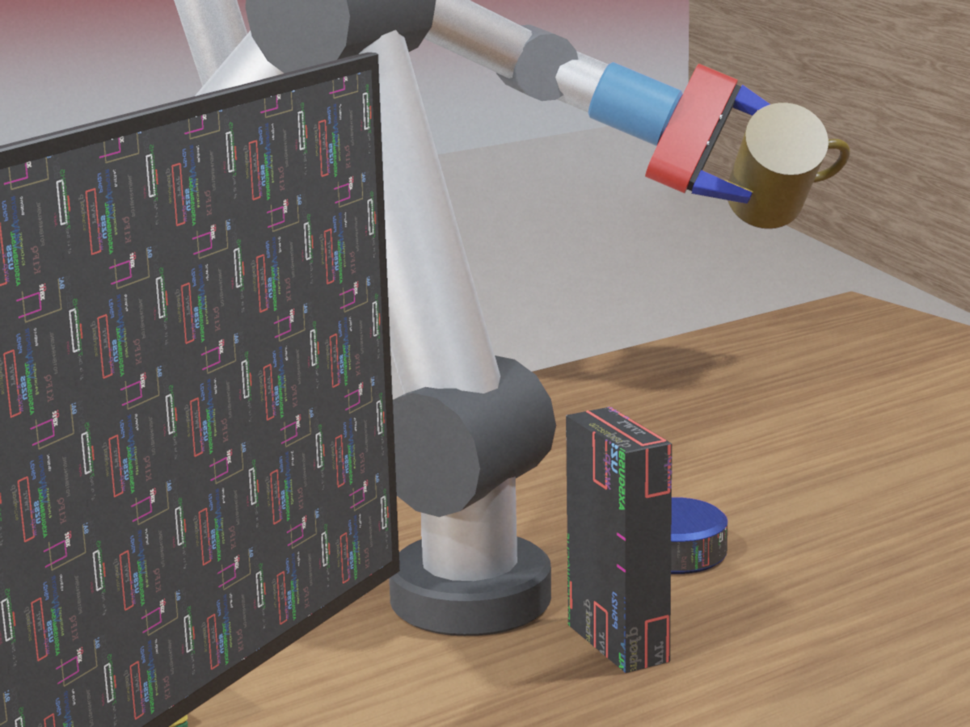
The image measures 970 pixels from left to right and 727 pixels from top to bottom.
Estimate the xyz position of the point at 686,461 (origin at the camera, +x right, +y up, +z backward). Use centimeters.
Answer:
(18.7, -9.1, -170.9)

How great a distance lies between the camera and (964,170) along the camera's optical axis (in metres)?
4.83

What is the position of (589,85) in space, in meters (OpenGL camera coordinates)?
(0.104, 0.276, -1.831)

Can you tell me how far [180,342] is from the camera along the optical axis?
0.97 m

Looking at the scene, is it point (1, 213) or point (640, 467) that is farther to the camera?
point (640, 467)

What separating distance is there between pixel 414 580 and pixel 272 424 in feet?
1.21

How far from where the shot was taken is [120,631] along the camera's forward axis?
3.168 ft

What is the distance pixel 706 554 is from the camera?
1.47 m

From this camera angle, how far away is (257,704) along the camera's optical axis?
1.29 meters

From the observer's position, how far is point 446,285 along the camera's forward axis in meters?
1.35

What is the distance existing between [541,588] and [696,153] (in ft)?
1.91

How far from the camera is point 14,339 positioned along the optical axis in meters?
0.87

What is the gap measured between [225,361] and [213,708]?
1.215 feet

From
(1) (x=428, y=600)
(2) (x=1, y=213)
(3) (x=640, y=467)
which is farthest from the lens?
(1) (x=428, y=600)

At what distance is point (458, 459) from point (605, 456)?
112 millimetres

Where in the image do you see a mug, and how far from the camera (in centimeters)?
(782, 163), 176.7 centimeters

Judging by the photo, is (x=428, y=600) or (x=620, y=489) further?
(x=428, y=600)

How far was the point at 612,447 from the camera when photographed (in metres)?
1.28
